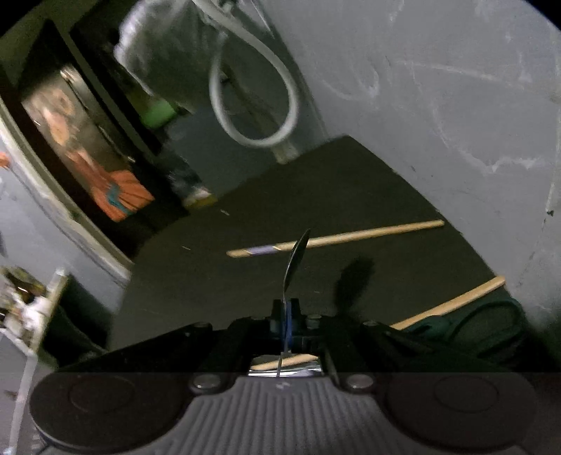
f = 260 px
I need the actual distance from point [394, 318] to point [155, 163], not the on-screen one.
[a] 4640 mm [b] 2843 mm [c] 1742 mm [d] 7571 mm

c

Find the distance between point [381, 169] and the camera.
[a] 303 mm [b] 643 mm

a

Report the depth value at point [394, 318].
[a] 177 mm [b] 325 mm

a

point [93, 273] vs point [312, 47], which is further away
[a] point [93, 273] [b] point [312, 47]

a

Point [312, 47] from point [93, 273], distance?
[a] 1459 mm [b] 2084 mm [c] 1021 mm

c

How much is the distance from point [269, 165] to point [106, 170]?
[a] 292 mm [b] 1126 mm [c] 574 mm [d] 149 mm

b

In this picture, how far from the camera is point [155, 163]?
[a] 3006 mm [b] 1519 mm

b

